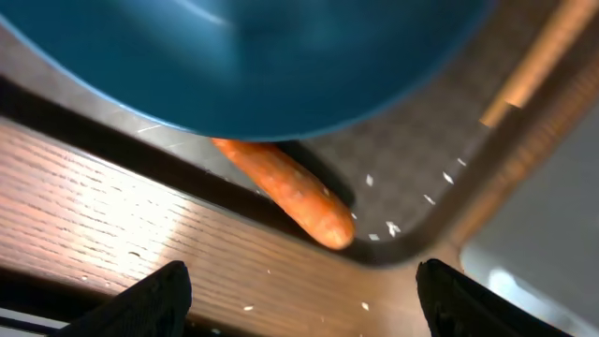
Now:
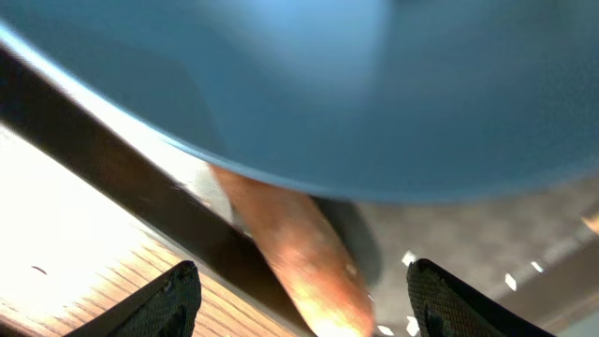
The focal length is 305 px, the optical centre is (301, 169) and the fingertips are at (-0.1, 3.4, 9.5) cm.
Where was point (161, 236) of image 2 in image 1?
[203, 200]
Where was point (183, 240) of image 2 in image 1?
[217, 200]
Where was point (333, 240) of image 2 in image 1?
[309, 175]
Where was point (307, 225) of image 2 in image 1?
[288, 168]
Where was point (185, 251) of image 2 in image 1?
[222, 208]
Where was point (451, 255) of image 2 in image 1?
[398, 170]
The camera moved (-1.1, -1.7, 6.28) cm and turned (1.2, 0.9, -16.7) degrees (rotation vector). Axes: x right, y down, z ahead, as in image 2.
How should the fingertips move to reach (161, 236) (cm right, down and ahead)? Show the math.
Same point in image 1: (203, 200)
Lens distortion: small
Without the rotation = (203, 200) rotated by (-1.2, -0.9, 16.7) degrees = (192, 176)
Disparity in y = 176 − 236 = -60 px
Pixels from centre = 176 − 169 = 7 px
Depth = (focal length × move down − pixels from centre × move ahead) / disparity = (305 × (-1.7) − 7 × 6.28) / (-60) = (-518.5 − 43.96) / (-60) = -562.46 / (-60) = 9.4 cm
Right of the camera = (x − centre x) × depth / focal length = (161 − 301) × 9.4 / 305 = -4.3 cm
Down from the camera = (y − centre y) × depth / focal length = (236 − 169) × 9.4 / 305 = 2.1 cm
From the fingertips = (right, down, depth) − fingertips = (-4.3, 2.1, 9.4) − (-0.1, 3.4, 9.5) = (-4.2, -1.3, -0.1) cm
Is that point where the fingertips would close? maybe
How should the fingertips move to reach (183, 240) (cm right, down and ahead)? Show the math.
Same point in image 1: (217, 200)
Lens distortion: small
Without the rotation = (217, 200) rotated by (-1.2, -0.9, 16.7) degrees = (205, 180)
Disparity in y = 180 − 240 = -60 px
Pixels from centre = 180 − 169 = 11 px
Depth = (focal length × move down − pixels from centre × move ahead) / disparity = (305 × (-1.7) − 11 × 6.28) / (-60) = (-518.5 − 69.08) / (-60) = -587.58 / (-60) = 9.8 cm
Right of the camera = (x − centre x) × depth / focal length = (183 − 301) × 9.8 / 305 = -3.8 cm
Down from the camera = (y − centre y) × depth / focal length = (240 − 169) × 9.8 / 305 = 2.3 cm
From the fingertips = (right, down, depth) − fingertips = (-3.8, 2.3, 9.8) − (-0.1, 3.4, 9.5) = (-3.7, -1.1, 0.3) cm
Is that point where the fingertips would close? maybe
